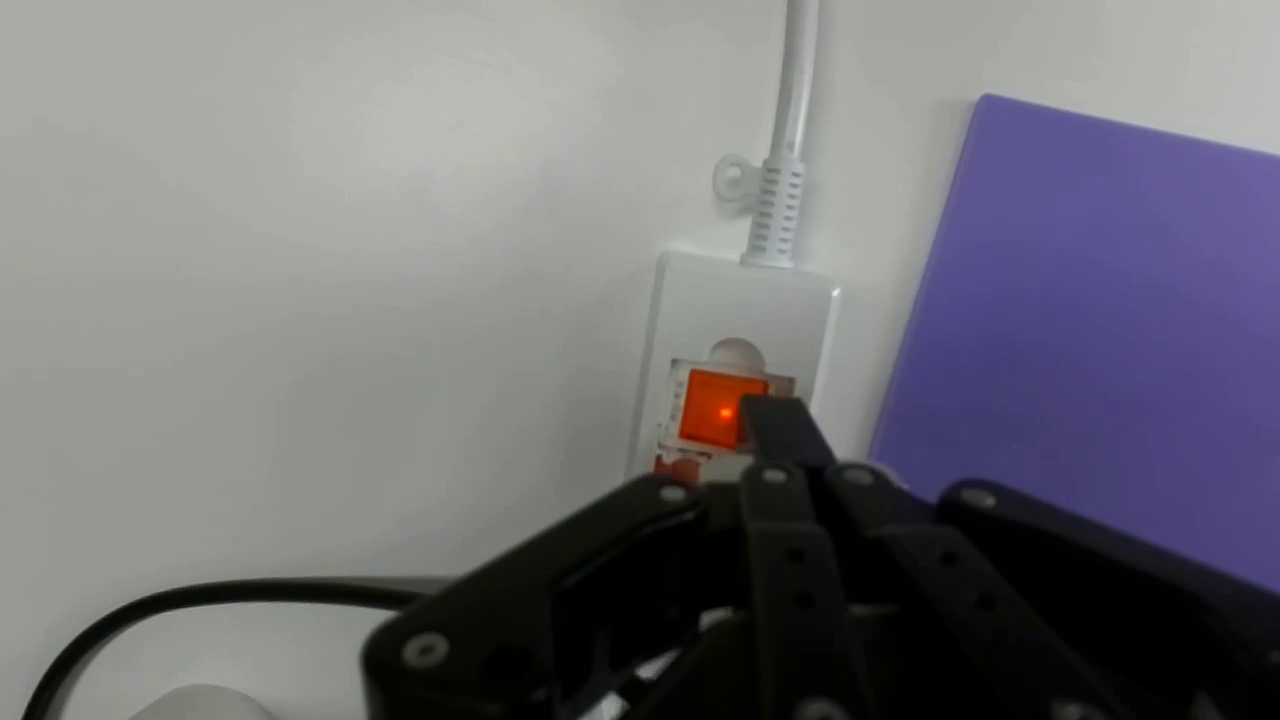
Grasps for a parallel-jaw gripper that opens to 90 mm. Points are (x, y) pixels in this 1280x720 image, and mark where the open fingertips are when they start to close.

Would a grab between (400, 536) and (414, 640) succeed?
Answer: Yes

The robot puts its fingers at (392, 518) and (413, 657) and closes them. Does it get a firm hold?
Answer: Yes

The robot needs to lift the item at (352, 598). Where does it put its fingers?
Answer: [[322, 550], [331, 627]]

